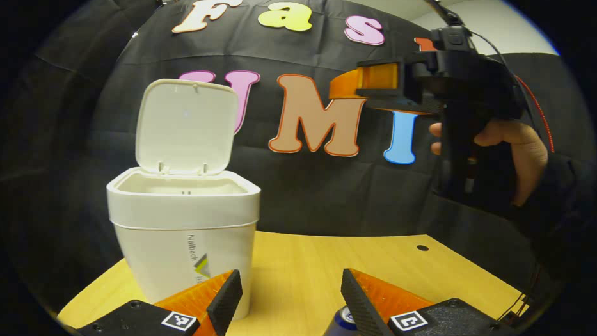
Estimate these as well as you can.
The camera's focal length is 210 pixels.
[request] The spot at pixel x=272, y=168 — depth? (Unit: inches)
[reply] Approximately 26.1 inches
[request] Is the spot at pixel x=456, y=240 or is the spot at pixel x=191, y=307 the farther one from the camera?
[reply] The spot at pixel x=456, y=240
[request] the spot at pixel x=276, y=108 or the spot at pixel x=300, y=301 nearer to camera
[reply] The spot at pixel x=300, y=301
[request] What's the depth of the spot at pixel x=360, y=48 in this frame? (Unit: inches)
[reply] Approximately 25.5 inches
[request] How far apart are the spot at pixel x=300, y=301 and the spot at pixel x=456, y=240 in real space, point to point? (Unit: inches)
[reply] Approximately 30.0 inches
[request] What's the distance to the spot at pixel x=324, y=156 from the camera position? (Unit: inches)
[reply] Approximately 26.6 inches
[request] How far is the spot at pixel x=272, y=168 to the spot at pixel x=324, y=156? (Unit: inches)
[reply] Approximately 7.1 inches
